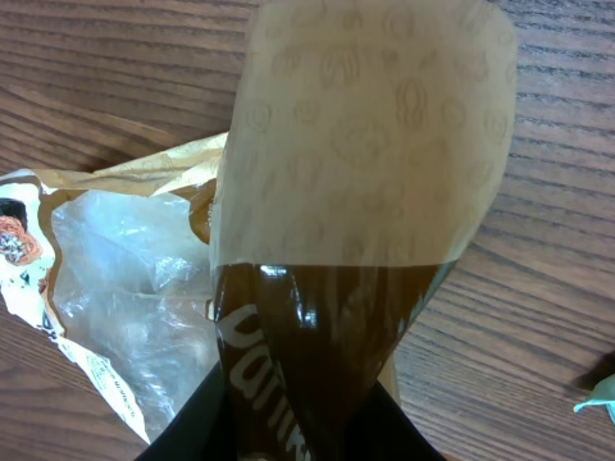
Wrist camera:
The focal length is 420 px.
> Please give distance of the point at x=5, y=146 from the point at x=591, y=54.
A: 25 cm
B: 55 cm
A: 25 cm
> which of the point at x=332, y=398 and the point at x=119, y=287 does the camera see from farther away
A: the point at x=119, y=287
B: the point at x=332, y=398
A: the point at x=119, y=287
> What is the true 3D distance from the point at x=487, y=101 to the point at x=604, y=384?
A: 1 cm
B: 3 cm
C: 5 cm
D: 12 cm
D: 12 cm
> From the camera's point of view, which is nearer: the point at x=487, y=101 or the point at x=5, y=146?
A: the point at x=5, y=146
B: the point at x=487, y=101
B: the point at x=487, y=101
